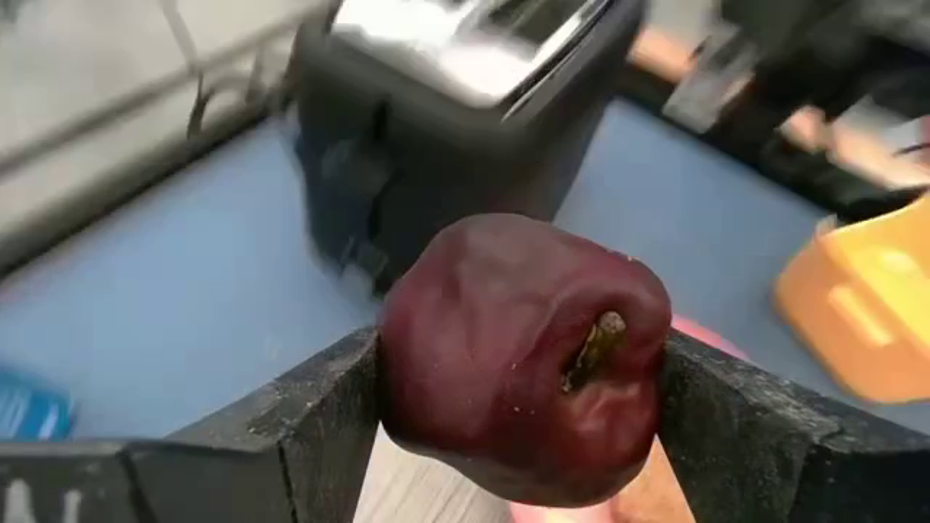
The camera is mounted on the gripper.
Give me the width of the dark red apple located at (x=525, y=356), please.
(1) 5.7 cm (2) 10.9 cm (3) 3.0 cm
Answer:
1
How much distance separates the camera from the dark red apple located at (x=525, y=356)?
(1) 11.7 cm (2) 7.9 cm
Answer:
2
